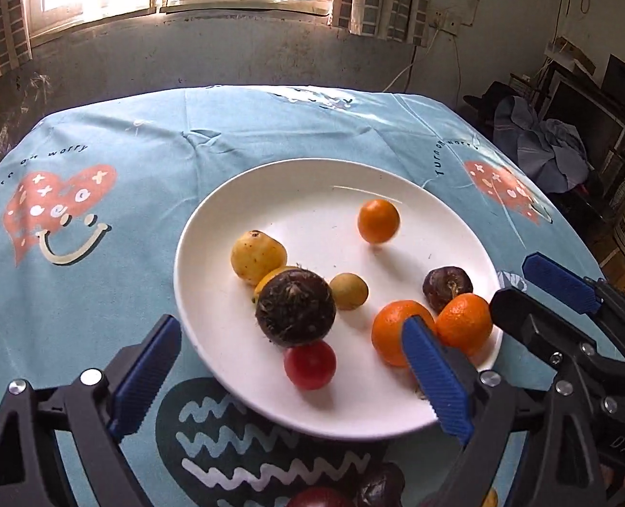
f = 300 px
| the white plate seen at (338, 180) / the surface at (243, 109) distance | 21 cm |
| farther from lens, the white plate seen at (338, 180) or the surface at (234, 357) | The white plate seen at (338, 180) |
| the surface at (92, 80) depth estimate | 63 cm |
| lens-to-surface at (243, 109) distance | 38 cm |
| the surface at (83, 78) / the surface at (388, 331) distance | 108 cm |
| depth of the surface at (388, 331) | 17 cm |
